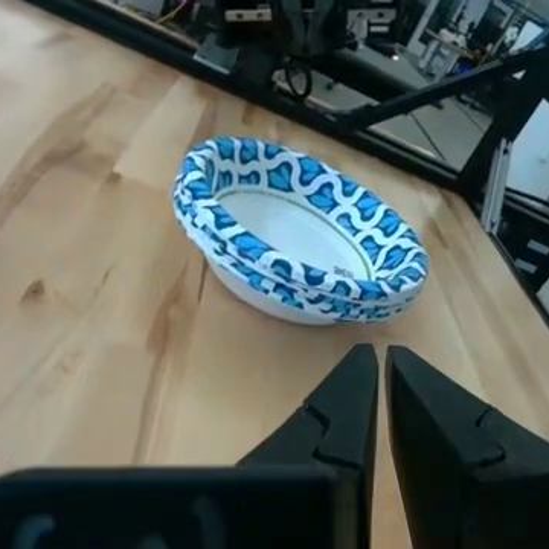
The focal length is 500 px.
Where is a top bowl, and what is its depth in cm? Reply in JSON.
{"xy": [293, 218], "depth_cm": 34.9}
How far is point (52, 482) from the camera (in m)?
0.034
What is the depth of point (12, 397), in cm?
18.0
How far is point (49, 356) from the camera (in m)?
0.198
